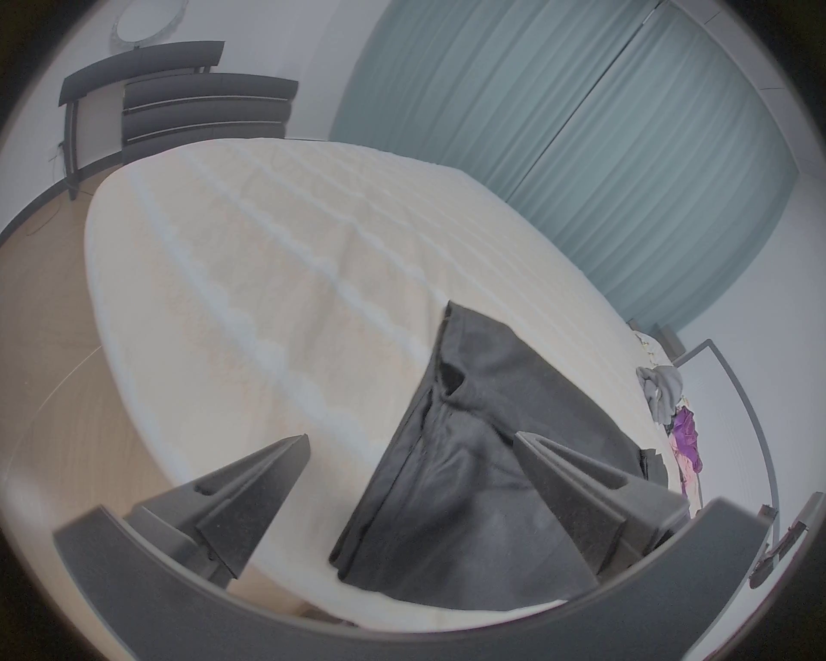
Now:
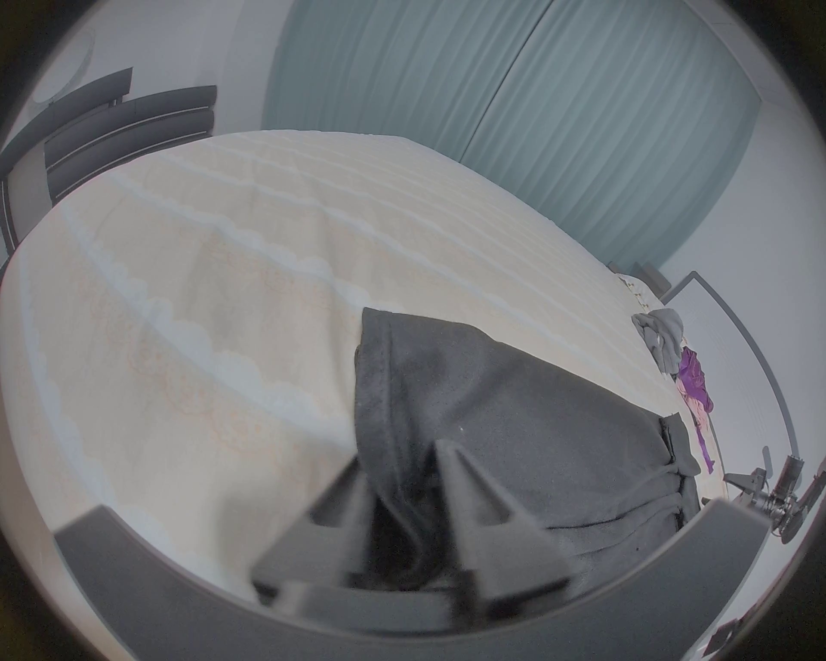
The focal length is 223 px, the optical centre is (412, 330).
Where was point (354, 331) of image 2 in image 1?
[438, 314]
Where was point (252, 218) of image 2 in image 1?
[372, 226]
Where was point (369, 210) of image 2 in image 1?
[443, 239]
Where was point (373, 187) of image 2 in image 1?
[444, 220]
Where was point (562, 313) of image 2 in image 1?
[568, 343]
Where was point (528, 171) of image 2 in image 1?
[569, 220]
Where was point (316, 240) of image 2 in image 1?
[414, 253]
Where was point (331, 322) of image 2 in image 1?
[426, 304]
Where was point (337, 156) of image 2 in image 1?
[416, 185]
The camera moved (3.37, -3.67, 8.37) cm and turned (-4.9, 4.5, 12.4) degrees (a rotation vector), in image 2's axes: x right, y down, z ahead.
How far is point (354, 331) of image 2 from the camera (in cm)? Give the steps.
In image 1: (438, 314)
Lens distortion: small
Without the rotation = (438, 314) rotated by (4.9, -4.5, -12.4) degrees = (415, 292)
Shift in x = 415 - 354 = 61 px
Pixels from centre = 415 - 412 = 3 px
Depth = (focal length * move right - pixels from centre * move ahead) / shift = (223 * 3.37 - 3 * 8.37) / 61 = (751.51 - 25.11) / 61 = 726.4 / 61 = 11.9 cm
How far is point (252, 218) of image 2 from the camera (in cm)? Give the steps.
In image 1: (372, 226)
Lens distortion: too large to triangulate
Depth ~ 13.9 cm
